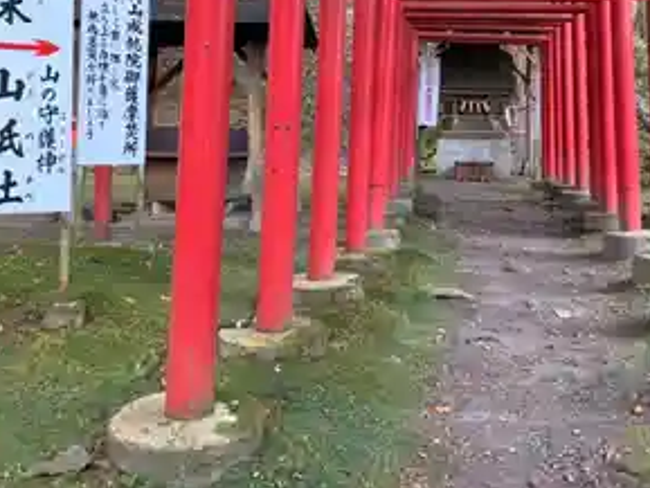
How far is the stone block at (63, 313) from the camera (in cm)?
539.1
